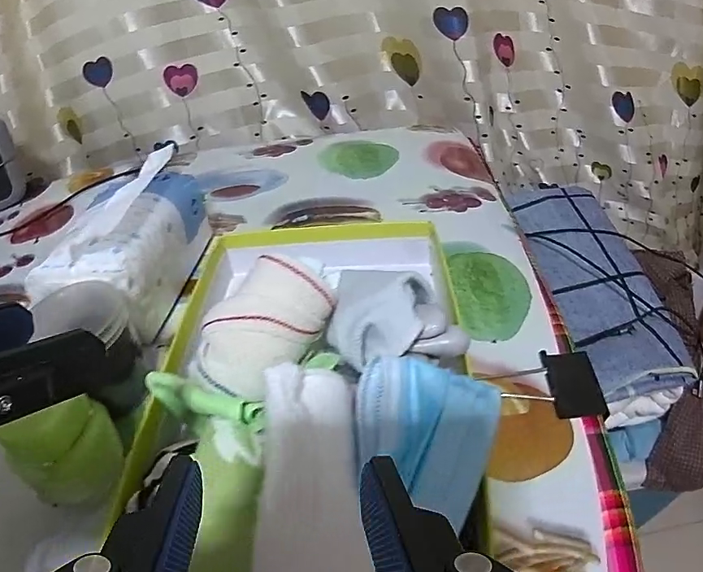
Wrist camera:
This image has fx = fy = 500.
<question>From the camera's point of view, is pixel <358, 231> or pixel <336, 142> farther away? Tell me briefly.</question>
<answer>Probably pixel <336, 142>.</answer>
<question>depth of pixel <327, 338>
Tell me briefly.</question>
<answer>It's roughly 23.9 cm from the lens.</answer>
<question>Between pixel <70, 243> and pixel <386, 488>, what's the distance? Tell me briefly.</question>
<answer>My estimate is 28.0 cm.</answer>
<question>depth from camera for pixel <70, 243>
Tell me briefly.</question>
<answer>The camera is 29.3 cm from pixel <70, 243>.</answer>
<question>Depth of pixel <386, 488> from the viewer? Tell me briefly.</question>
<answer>About 10.6 cm.</answer>
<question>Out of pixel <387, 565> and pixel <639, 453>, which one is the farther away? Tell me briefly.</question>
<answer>My answer is pixel <639, 453>.</answer>
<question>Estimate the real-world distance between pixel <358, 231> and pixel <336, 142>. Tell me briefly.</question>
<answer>Roughly 25.0 cm.</answer>
